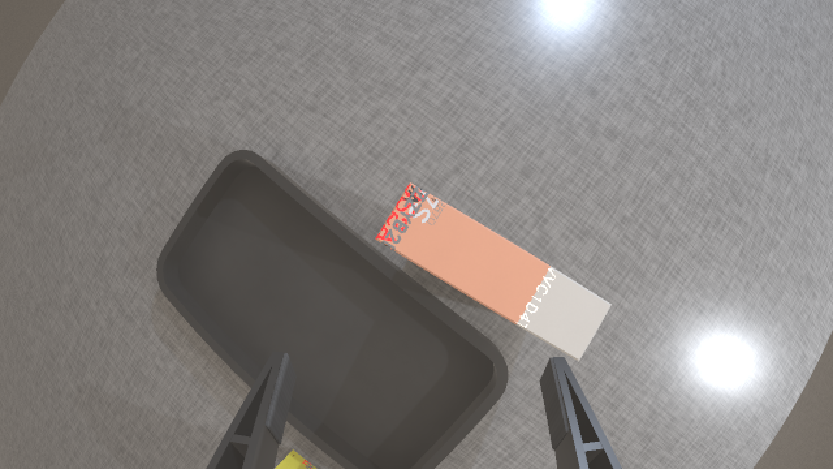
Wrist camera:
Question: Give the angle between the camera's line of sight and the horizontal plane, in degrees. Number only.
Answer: 83

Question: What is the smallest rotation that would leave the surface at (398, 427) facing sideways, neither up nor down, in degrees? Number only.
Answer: 90

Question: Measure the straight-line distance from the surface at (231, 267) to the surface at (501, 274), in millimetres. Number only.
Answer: 240

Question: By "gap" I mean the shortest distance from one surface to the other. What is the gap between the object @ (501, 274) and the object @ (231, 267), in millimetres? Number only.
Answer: 14

